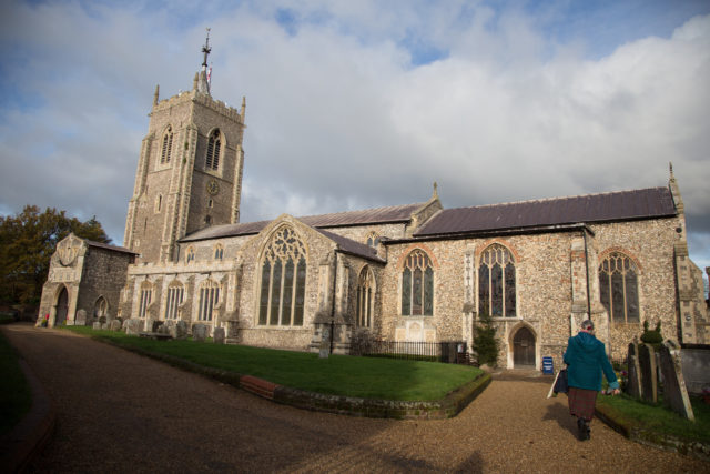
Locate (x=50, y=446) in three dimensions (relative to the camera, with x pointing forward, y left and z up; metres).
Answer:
(5.51, 3.72, -2.56)

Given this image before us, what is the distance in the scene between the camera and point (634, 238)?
71.8 ft

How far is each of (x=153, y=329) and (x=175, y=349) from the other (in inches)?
411

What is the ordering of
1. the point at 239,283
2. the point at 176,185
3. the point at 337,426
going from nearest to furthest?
the point at 337,426, the point at 239,283, the point at 176,185

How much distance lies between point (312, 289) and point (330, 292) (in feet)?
4.75

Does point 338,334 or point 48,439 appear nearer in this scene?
point 48,439

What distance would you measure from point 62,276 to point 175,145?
16.9 m

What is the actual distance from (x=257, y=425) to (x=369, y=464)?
2511 millimetres

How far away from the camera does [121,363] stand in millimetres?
13211

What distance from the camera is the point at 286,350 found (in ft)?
69.3

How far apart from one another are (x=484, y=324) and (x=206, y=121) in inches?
1486

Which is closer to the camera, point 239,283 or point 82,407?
point 82,407

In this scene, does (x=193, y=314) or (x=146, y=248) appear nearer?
(x=193, y=314)

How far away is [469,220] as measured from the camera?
2738 centimetres

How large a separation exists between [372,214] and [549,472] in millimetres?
28232

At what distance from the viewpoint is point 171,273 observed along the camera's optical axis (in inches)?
1324

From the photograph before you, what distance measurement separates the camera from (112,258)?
37.1 m

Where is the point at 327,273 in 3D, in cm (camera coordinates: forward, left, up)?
(2155, 130, -175)

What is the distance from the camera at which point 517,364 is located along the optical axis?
21062mm

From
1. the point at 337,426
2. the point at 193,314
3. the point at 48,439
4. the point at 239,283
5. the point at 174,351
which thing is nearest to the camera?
the point at 48,439

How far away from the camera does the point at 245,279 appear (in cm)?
2481

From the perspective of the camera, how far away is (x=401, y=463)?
6148 mm

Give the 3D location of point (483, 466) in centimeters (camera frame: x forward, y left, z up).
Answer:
(619, -176, -315)
